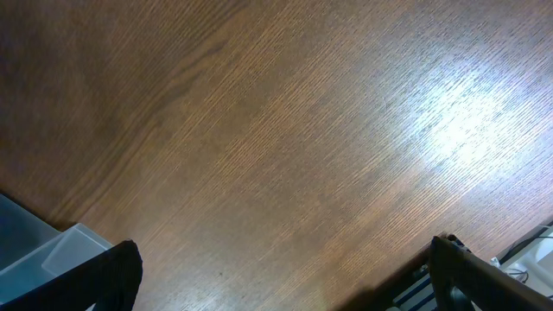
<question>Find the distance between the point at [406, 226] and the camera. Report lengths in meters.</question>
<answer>0.31</answer>
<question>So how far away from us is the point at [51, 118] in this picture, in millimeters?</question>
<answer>281</answer>
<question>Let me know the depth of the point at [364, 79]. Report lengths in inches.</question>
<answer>10</answer>
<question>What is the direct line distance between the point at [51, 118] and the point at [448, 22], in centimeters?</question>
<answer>39</answer>
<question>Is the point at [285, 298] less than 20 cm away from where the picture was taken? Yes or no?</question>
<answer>No.</answer>
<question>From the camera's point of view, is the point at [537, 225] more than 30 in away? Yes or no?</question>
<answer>No.</answer>
